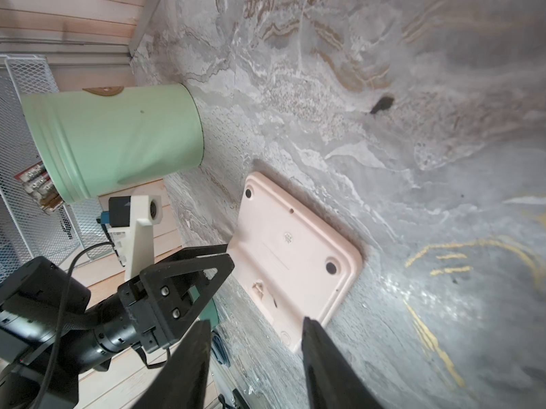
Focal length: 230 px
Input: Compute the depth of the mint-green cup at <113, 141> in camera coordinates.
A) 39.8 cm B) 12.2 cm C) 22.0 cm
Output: C
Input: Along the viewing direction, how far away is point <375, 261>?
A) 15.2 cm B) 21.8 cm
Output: A
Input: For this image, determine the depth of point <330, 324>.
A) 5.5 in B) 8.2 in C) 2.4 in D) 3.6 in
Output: B
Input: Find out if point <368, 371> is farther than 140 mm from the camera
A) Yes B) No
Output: A
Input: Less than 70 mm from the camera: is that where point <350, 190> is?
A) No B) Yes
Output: A
